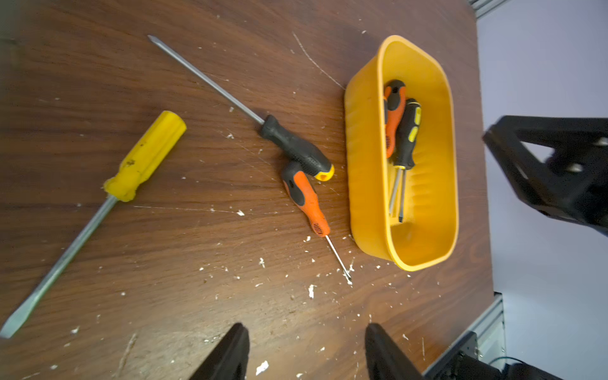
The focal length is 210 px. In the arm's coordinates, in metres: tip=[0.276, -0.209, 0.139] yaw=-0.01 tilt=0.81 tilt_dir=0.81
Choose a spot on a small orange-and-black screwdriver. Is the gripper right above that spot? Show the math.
Small orange-and-black screwdriver: pixel (306, 196)
Spot straight below the gripper: (227, 276)
Error right in the picture ≈ 0.069 m
Error up in the picture ≈ 0.068 m
Picture right, in the arm's axes = (cos(yaw), sin(yaw)) = (cos(-0.01), sin(-0.01)) = (1.000, -0.010)
Picture up, in the arm's axes = (-sin(yaw), cos(yaw)) = (0.010, 1.000)
Move = error right × picture right + error up × picture up = 0.069 × (1.000, -0.010) + 0.068 × (0.010, 1.000) = (0.070, 0.067) m
Goal = tip + move = (0.276, -0.209) + (0.070, 0.067) = (0.346, -0.142) m
Length of the move = √(0.070² + 0.067²) = 0.097 m
Lined up (within 0.02 m)? 0.097 ≥ 0.02, so no
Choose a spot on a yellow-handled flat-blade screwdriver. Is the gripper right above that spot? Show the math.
Yellow-handled flat-blade screwdriver: pixel (144, 157)
Spot straight below the gripper: (227, 276)
Error right in the picture ≈ -0.064 m
Error up in the picture ≈ 0.086 m
Picture right, in the arm's axes = (cos(yaw), sin(yaw)) = (cos(-0.01), sin(-0.01)) = (1.000, -0.010)
Picture up, in the arm's axes = (-sin(yaw), cos(yaw)) = (0.010, 1.000)
Move = error right × picture right + error up × picture up = -0.064 × (1.000, -0.010) + 0.086 × (0.010, 1.000) = (-0.063, 0.087) m
Goal = tip + move = (0.276, -0.209) + (-0.063, 0.087) = (0.213, -0.122) m
Length of the move = √((-0.063)² + 0.087²) = 0.107 m
Lined up (within 0.02 m)? 0.107 ≥ 0.02, so no
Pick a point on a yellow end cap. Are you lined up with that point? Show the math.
Yellow end cap: pixel (326, 175)
Spot straight below the gripper: (227, 276)
Error right in the picture ≈ 0.095 m
Error up in the picture ≈ 0.091 m
Picture right, in the arm's axes = (cos(yaw), sin(yaw)) = (cos(-0.01), sin(-0.01)) = (1.000, -0.010)
Picture up, in the arm's axes = (-sin(yaw), cos(yaw)) = (0.010, 1.000)
Move = error right × picture right + error up × picture up = 0.095 × (1.000, -0.010) + 0.091 × (0.010, 1.000) = (0.096, 0.090) m
Goal = tip + move = (0.276, -0.209) + (0.096, 0.090) = (0.372, -0.119) m
Length of the move = √(0.096² + 0.090²) = 0.132 m
Lined up (within 0.02 m)? 0.132 ≥ 0.02, so no
